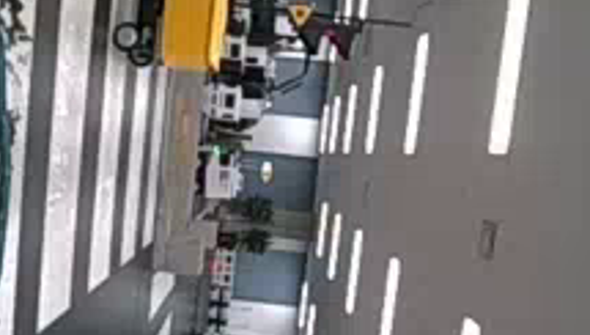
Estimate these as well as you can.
**The surface at column 223, row 100 vs the surface at column 396, row 322, which is nearer the lens?**
surface at column 396, row 322

**How far is the surface at column 259, row 267 to the surface at column 396, row 322 (feet)? Leave out the unit.**
27.9

**Identify the one closer to the camera: the surface at column 20, row 141 or the surface at column 174, row 61.**
surface at column 20, row 141

**In this picture, how far from the camera is the surface at column 116, row 20 (feet)? Leave out the unit.**
13.3

**Which is nearer to the camera, would you say: the surface at column 201, row 193 or the surface at column 259, row 267?**
surface at column 201, row 193

**How far is the surface at column 116, row 20 to the surface at column 223, row 100 (feet)? Leave out the unit.**
17.0

